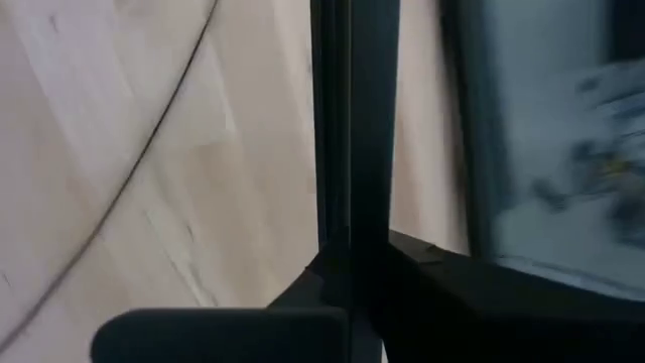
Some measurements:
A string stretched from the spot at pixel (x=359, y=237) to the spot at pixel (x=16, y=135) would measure 184 millimeters.
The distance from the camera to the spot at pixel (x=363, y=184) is 75 millimeters.
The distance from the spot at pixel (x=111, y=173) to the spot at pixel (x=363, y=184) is 164 millimeters.
